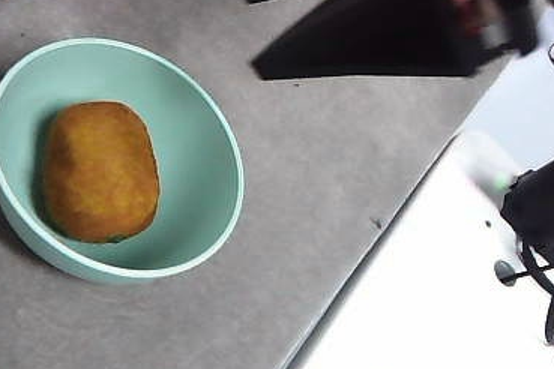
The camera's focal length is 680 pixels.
depth at the teal bowl at (210, 137) ... 35 centimeters
the orange-brown fruit at (99, 171) grasp width ... 5 centimeters
depth at the orange-brown fruit at (99, 171) ... 31 centimeters
